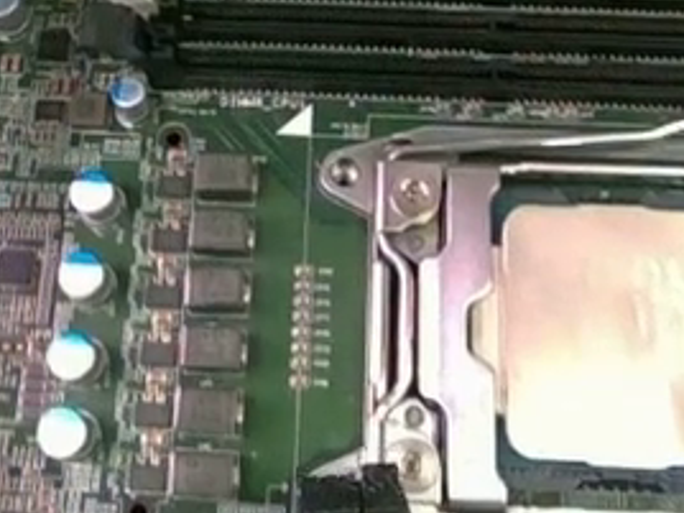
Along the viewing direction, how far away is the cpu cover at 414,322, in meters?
Approximately 0.176 m.
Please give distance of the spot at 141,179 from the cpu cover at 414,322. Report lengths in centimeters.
Around 5.6 cm.
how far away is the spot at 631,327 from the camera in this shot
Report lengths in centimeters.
Around 17.4 cm.
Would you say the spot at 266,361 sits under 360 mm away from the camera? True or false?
true
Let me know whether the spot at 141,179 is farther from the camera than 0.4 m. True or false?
false
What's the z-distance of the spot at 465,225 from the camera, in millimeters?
I'd say 179 mm.
